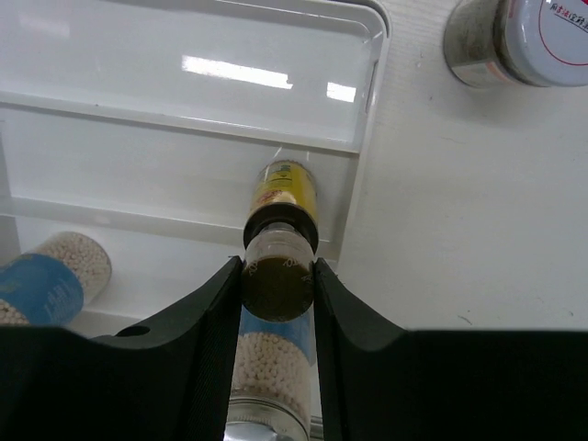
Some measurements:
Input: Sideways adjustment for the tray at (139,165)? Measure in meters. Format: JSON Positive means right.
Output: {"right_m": -0.111}
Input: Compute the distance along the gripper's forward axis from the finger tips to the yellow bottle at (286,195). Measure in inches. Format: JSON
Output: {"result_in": 1.8}
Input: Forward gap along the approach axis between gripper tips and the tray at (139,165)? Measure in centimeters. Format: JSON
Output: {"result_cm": 12.3}
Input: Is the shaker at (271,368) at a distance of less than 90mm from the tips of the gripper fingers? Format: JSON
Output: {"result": true}
